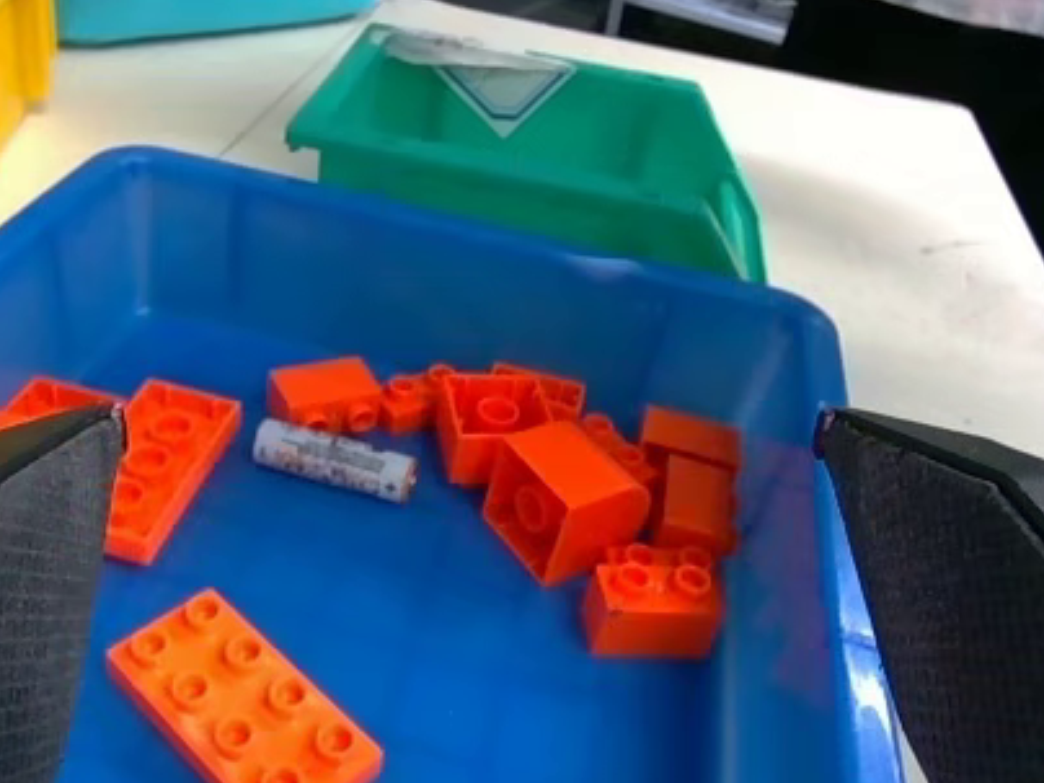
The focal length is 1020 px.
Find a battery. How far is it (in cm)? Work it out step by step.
Position in the image: (303, 450)
Opposite edges: (257, 440), (415, 482)
Span in the image = √((415 − 257)² + (482 − 440)²) = 163 px
True span ≈ 4.7 cm
Depth = focal length × true span / span in the image = 1020 × 4.7 / 163 = 29.4 cm
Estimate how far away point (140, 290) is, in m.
0.36
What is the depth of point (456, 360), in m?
0.34
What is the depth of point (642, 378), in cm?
32.6
